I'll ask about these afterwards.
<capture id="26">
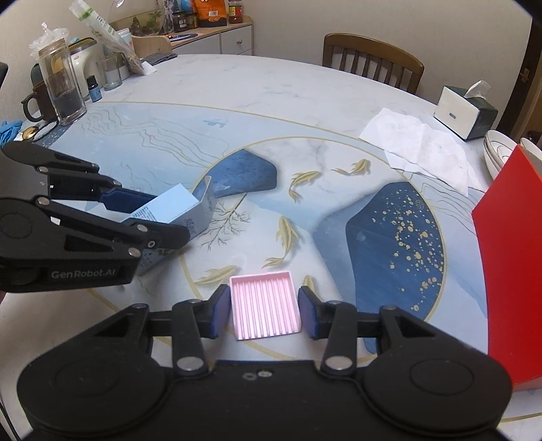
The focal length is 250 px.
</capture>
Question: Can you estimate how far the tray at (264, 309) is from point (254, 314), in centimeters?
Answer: 0.7

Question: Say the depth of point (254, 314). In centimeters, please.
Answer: 15.0

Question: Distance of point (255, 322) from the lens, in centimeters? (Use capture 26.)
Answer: 14.8

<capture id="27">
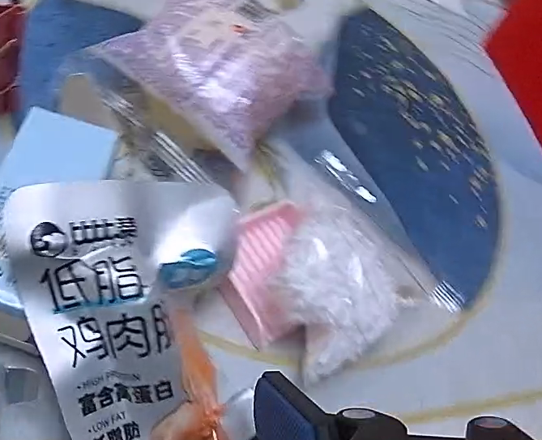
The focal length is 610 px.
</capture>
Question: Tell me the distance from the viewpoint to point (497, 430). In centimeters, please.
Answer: 9.8

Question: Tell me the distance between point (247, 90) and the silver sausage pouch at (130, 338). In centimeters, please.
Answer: 10.4

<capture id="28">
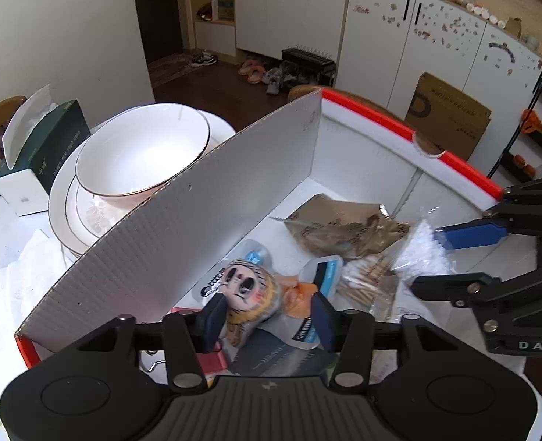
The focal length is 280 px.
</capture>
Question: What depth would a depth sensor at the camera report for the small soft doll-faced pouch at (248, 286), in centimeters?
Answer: 15.7

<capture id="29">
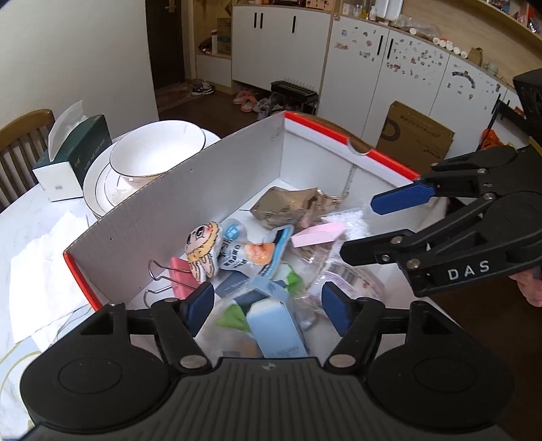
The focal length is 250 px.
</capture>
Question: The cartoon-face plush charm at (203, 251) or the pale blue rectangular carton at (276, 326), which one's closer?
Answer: pale blue rectangular carton

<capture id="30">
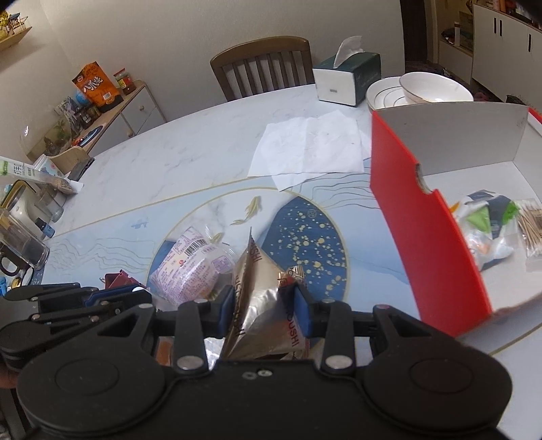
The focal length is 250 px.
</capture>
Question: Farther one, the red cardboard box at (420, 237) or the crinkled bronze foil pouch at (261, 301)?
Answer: red cardboard box

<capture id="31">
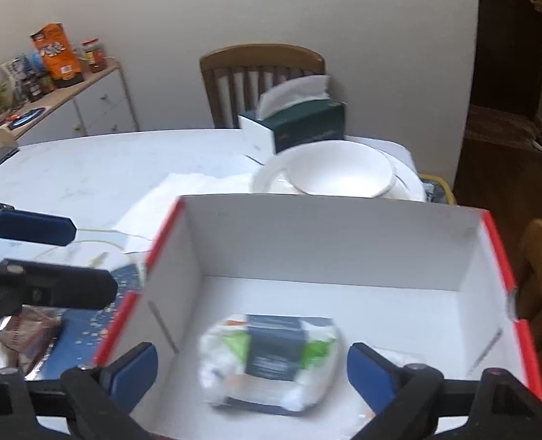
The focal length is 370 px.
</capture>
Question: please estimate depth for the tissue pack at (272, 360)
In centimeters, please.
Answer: 25.8

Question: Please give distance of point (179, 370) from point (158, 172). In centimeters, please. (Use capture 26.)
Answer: 23.9

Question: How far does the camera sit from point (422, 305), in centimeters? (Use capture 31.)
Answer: 33.6

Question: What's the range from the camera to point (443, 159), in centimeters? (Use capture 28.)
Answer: 17.7

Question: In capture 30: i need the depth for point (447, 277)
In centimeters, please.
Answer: 13.7

